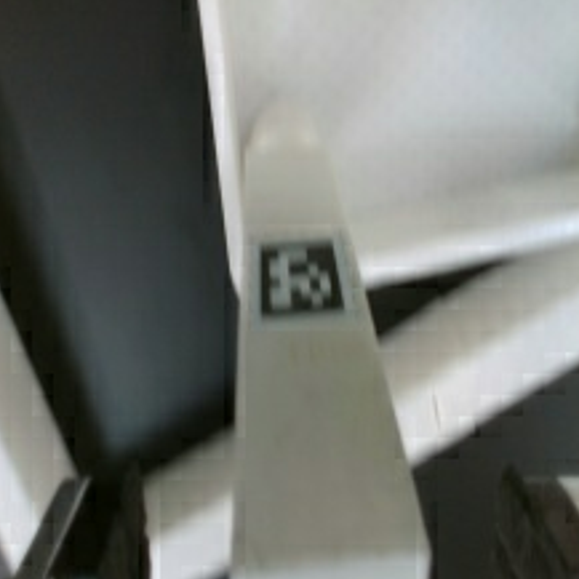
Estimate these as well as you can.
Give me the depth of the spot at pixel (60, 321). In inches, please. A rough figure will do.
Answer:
8
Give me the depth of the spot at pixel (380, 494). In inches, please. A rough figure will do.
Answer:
3
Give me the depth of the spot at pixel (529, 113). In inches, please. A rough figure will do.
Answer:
7
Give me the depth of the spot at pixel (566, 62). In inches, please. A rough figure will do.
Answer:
7
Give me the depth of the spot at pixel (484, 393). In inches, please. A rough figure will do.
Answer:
8
